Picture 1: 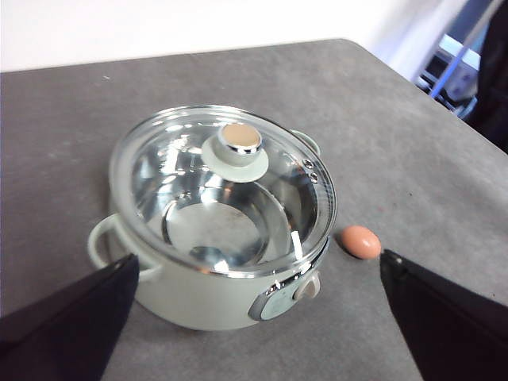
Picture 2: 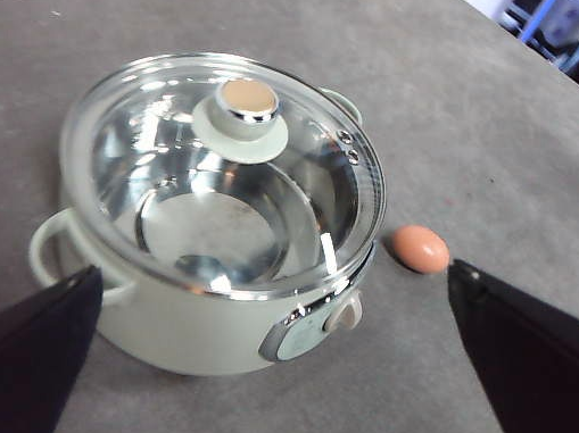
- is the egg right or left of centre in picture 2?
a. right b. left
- a
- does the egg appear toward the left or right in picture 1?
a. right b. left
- a
